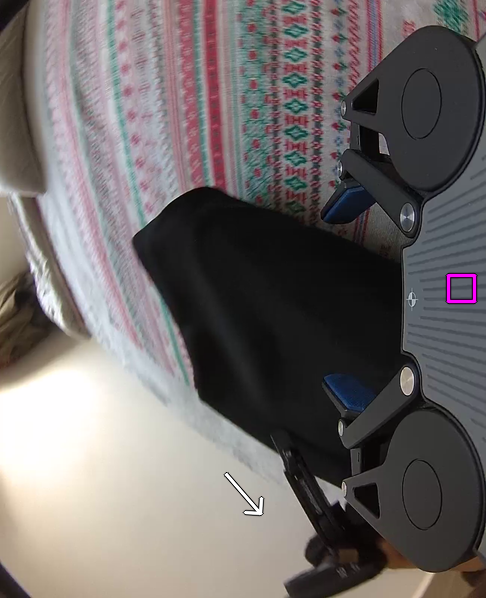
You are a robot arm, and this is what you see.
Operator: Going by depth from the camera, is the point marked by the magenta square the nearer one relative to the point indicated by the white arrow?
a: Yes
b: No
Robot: a
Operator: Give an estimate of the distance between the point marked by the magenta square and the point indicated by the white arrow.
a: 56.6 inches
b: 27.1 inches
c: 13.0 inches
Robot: a
